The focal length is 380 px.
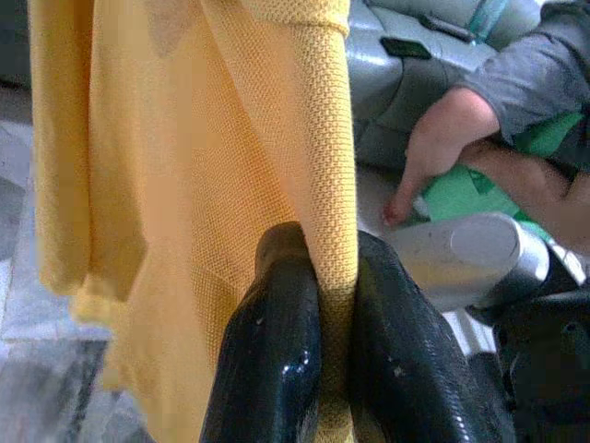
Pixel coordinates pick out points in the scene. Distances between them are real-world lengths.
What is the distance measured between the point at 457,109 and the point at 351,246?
89.3 centimetres

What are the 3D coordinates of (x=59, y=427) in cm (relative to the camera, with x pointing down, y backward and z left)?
(38.0, -68.5, 43.9)

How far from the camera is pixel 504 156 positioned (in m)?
0.93

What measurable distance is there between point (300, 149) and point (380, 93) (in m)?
1.02

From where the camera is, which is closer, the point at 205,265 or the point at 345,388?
the point at 345,388

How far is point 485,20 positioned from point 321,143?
4.978 ft

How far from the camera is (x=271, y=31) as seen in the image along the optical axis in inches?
2.67

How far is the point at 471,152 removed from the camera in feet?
3.20

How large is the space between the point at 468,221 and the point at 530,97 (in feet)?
2.16

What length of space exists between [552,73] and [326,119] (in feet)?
3.09

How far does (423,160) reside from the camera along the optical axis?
0.94 meters

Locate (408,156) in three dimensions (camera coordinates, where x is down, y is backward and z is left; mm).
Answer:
(-170, -979, -291)

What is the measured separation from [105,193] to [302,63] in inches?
8.19

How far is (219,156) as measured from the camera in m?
0.11

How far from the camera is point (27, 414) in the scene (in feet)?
2.23

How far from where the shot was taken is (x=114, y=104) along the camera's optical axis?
0.20m

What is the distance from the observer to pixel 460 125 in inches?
33.64

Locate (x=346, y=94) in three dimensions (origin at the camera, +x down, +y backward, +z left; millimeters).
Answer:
(-22, -65, -9)

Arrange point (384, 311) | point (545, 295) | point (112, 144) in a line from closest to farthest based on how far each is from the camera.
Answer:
point (384, 311) → point (112, 144) → point (545, 295)

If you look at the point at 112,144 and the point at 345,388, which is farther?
the point at 112,144

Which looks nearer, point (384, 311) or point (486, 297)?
point (384, 311)

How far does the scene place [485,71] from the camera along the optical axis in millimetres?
840

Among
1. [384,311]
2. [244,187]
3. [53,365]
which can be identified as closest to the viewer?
[384,311]
